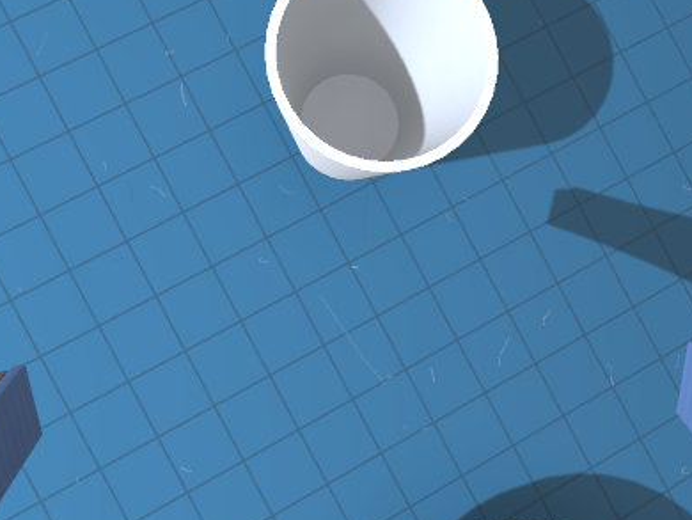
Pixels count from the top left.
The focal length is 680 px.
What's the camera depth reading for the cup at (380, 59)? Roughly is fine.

10 inches

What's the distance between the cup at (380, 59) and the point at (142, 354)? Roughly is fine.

6 inches

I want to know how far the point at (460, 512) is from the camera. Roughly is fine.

11 inches

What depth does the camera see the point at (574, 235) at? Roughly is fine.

12 inches

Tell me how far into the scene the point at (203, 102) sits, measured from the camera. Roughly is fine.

11 inches

